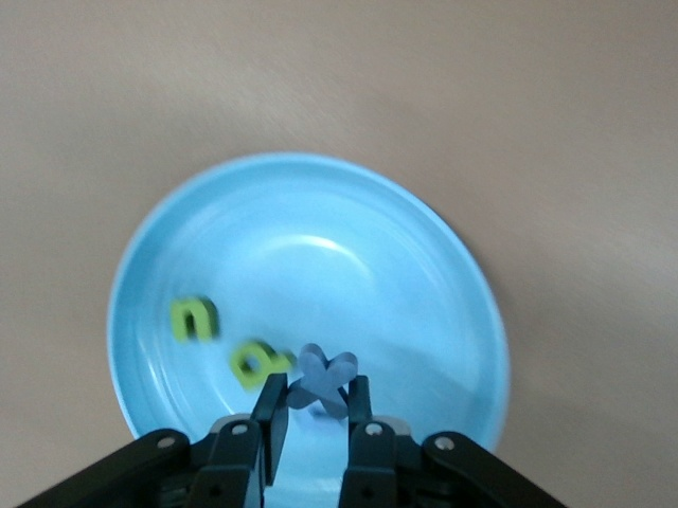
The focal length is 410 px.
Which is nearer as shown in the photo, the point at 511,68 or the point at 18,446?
the point at 511,68

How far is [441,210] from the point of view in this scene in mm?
203

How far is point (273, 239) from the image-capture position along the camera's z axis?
8.48 inches

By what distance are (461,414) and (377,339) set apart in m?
0.054

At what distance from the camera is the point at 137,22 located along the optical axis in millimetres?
220

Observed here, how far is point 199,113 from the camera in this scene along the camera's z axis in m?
0.220

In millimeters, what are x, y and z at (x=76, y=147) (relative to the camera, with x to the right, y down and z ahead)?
(-154, -64, 235)

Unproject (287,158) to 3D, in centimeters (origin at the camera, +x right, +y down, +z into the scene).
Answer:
(-2.5, -4.5, 18.4)

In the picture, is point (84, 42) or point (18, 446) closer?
point (84, 42)

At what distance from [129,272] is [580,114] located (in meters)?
0.232

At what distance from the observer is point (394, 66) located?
0.199 m

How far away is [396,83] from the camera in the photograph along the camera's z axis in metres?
0.200

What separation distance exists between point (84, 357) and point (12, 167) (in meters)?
0.122

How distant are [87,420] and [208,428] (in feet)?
0.294

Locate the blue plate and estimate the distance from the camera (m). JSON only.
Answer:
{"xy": [424, 243], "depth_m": 0.194}

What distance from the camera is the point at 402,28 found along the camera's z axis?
197 millimetres

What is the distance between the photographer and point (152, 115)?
0.225 metres

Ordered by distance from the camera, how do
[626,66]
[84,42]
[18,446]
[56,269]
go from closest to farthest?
[626,66] < [84,42] < [56,269] < [18,446]
